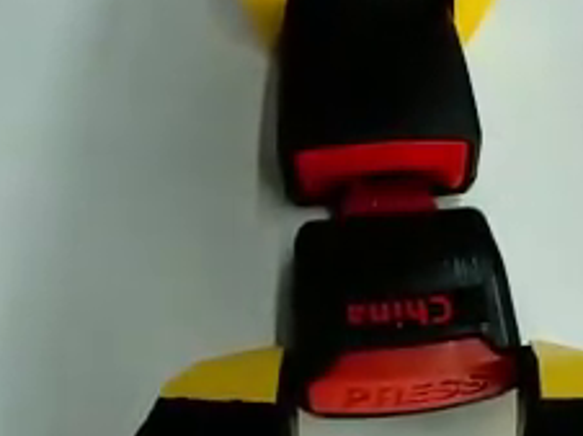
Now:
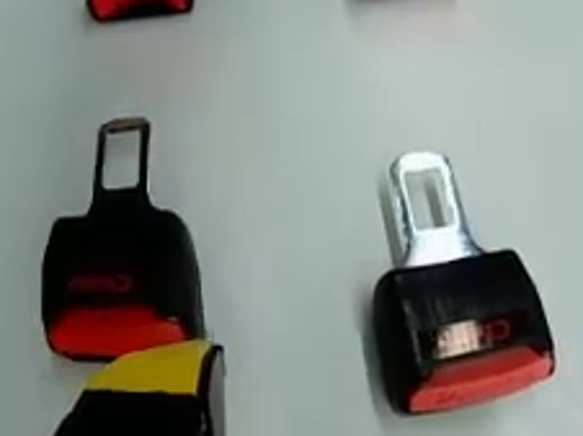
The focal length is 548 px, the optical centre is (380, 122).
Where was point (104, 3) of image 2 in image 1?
[323, 192]
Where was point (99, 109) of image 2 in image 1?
hidden
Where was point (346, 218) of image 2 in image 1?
out of view
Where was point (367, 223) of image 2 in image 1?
out of view
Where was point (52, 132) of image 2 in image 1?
hidden
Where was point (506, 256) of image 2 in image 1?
out of view
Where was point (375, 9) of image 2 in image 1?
out of view
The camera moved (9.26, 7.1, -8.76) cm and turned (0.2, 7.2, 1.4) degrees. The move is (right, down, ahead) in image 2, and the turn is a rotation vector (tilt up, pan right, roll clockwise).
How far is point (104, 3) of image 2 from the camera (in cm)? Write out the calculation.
In image 1: (323, 192)
Lens distortion: too large to triangulate
Depth by eye ≈ 21.8 cm
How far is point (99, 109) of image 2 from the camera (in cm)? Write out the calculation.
In image 1: hidden, so can't triangulate
Depth by eye ≈ 20.8 cm
